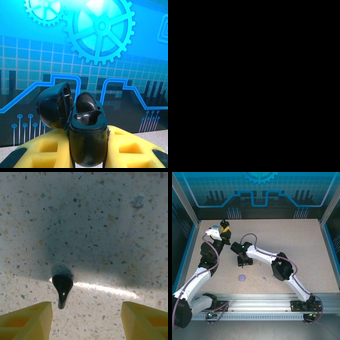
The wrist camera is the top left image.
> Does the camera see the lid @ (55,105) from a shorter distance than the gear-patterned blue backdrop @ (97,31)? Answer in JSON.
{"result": true}
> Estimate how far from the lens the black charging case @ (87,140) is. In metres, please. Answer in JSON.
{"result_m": 0.064}
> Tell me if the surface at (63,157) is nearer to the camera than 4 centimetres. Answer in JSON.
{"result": false}
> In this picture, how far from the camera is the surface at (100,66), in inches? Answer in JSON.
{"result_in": 21.6}
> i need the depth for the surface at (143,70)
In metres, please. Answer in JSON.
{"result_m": 0.624}
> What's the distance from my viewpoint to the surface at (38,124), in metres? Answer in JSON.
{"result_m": 0.541}
